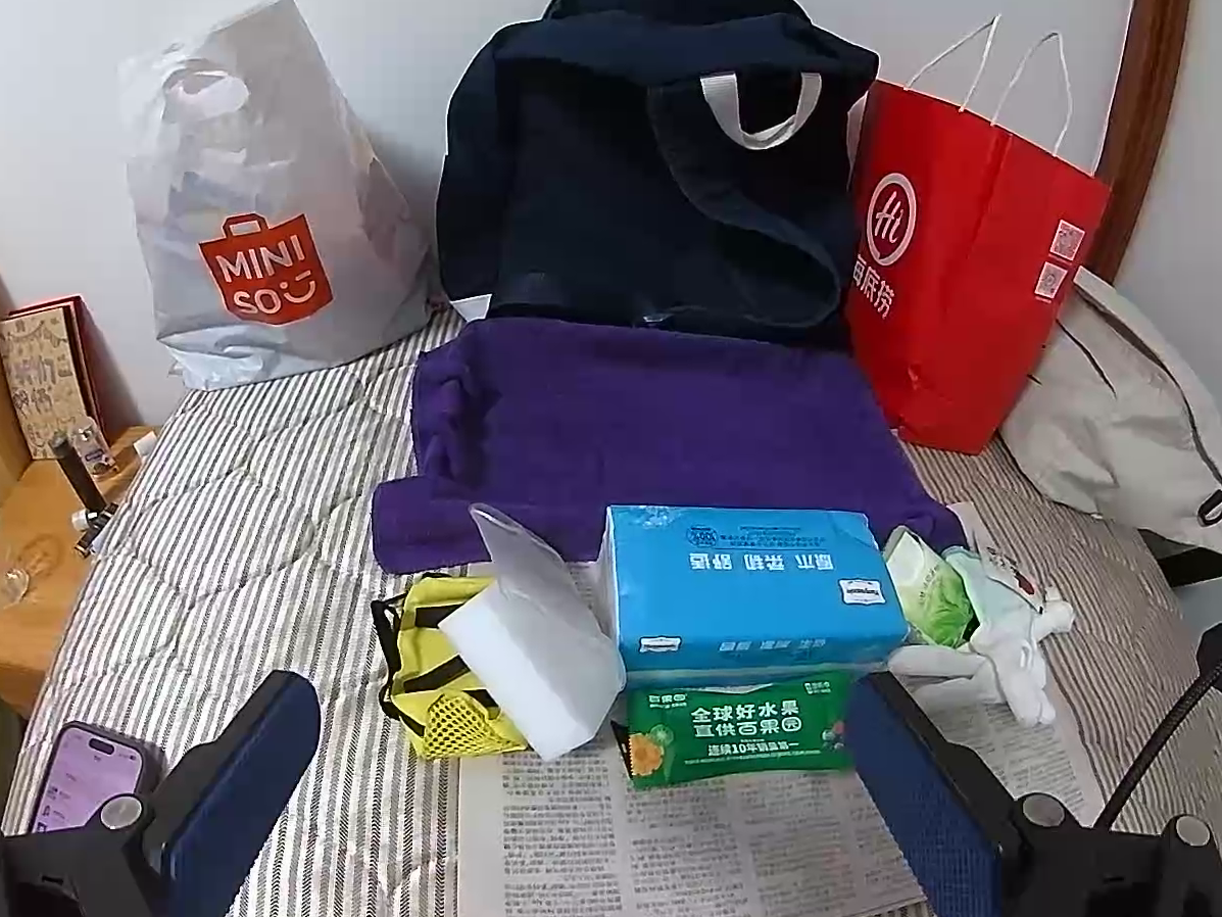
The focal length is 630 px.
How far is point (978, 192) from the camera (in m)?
0.341
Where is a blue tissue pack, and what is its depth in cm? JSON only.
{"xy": [715, 596], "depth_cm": 29.5}
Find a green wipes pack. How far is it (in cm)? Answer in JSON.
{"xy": [692, 734], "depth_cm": 29.5}
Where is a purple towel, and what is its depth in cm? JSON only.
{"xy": [550, 421], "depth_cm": 46.5}
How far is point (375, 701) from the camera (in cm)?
30.6
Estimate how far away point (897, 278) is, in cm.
45.5
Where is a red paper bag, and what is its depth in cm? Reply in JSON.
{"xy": [976, 223], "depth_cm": 35.2}
